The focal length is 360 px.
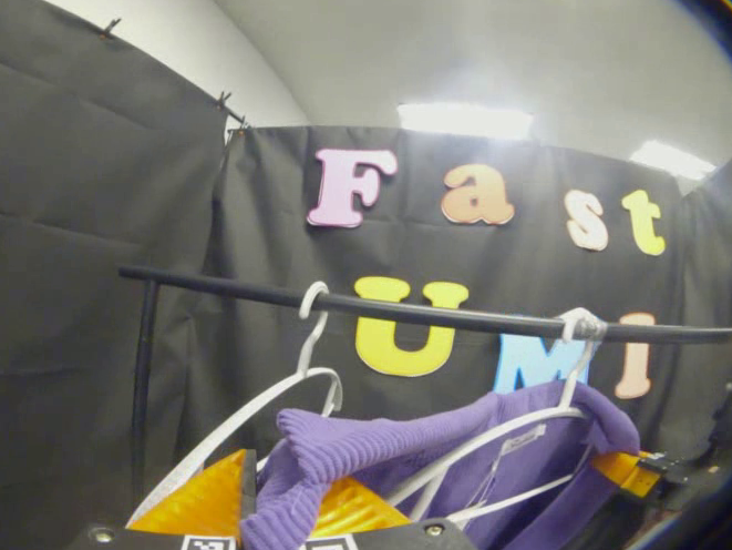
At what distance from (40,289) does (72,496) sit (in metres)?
0.712

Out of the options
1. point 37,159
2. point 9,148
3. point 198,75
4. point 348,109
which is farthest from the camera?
point 348,109

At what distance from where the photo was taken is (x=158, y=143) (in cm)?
95.7

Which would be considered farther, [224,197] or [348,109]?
[348,109]

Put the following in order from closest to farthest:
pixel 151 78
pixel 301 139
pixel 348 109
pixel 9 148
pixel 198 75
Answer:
pixel 9 148 < pixel 151 78 < pixel 301 139 < pixel 198 75 < pixel 348 109

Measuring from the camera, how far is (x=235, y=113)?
56.39 inches

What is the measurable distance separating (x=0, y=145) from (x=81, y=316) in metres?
0.551

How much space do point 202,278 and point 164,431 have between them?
879 millimetres

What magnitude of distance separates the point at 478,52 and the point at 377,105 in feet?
4.656

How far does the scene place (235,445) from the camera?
0.943 metres

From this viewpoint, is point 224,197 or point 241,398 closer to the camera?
point 241,398

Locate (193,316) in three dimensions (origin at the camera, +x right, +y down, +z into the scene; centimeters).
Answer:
(-55.7, 16.0, 104.8)

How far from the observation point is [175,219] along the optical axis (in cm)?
103.8

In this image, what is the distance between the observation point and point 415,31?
216.8 centimetres

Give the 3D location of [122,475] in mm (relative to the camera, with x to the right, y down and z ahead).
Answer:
(-689, 740, 742)

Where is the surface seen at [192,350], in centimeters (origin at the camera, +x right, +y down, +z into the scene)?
(-54.8, 28.7, 101.7)

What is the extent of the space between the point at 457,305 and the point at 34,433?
1263 millimetres

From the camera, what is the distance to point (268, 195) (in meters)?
1.243

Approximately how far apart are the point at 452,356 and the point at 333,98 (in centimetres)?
330.5

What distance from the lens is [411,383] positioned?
3.364 ft

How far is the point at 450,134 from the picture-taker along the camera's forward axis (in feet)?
4.241

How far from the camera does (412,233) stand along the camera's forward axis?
119.2 cm

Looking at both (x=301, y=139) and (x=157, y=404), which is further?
(x=301, y=139)
